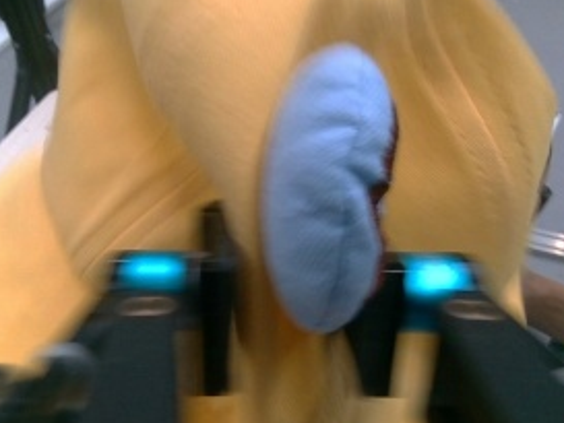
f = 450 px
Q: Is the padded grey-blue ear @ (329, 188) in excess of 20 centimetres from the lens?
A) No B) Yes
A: A
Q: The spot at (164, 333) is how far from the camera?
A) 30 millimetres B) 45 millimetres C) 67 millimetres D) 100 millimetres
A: C
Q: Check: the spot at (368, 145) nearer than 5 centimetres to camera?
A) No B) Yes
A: A
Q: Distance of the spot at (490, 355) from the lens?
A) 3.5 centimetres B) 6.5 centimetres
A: B
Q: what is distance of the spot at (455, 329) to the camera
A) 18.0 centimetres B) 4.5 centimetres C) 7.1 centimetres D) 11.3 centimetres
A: C
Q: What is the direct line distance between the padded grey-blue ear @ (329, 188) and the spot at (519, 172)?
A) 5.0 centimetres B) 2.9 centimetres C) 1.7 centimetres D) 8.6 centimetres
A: A
